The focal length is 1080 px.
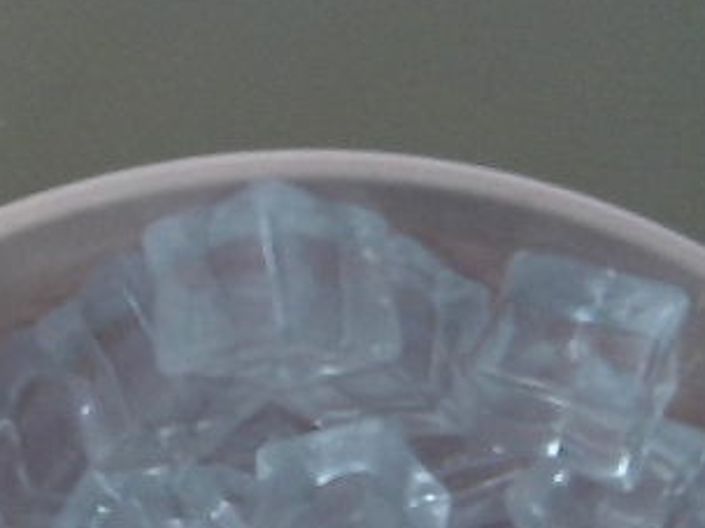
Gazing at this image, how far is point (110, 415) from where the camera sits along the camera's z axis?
14.2 cm

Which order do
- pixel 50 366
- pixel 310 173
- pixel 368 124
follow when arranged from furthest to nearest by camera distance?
1. pixel 368 124
2. pixel 50 366
3. pixel 310 173

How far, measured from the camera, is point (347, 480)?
5.90 inches

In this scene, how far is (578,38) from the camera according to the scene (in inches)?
9.42

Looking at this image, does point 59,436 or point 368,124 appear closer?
point 59,436

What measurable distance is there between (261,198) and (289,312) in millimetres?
14

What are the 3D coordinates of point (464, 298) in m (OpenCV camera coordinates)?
(0.014, 0.004, 0.140)

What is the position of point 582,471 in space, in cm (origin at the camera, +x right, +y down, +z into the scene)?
(2.9, 2.6, 14.3)

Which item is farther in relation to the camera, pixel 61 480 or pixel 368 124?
pixel 368 124

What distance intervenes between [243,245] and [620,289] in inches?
1.83

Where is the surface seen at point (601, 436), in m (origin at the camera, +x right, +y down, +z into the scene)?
(0.031, 0.021, 0.140)

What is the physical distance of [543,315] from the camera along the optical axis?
5.44 inches

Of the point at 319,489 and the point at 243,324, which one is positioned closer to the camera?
the point at 243,324

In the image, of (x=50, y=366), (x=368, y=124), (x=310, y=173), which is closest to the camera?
(x=310, y=173)

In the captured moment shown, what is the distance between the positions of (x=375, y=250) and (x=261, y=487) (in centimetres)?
4.0

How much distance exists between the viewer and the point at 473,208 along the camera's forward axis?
0.13m

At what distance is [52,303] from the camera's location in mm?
142

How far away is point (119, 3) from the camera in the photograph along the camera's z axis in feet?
0.72

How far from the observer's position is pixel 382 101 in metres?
0.23

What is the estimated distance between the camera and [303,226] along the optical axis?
0.409 ft

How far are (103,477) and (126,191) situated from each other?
46 millimetres
